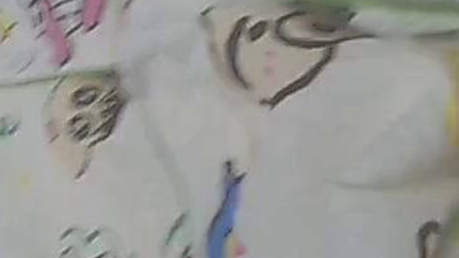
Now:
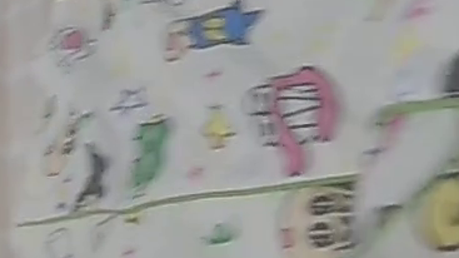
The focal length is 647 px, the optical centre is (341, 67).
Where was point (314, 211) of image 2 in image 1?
[77, 102]
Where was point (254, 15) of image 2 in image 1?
out of view
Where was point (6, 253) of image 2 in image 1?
out of view
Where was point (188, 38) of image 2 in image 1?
out of view
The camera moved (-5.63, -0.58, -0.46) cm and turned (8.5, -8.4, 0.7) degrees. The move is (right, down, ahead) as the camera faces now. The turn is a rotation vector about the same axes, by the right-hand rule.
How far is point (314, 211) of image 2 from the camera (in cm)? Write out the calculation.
Same point in image 1: (77, 102)
Lens distortion: too large to triangulate
Depth by eye ≈ 25.2 cm
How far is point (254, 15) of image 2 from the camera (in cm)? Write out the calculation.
Same point in image 1: out of view, so can't triangulate
Depth by eye ≈ 33.0 cm
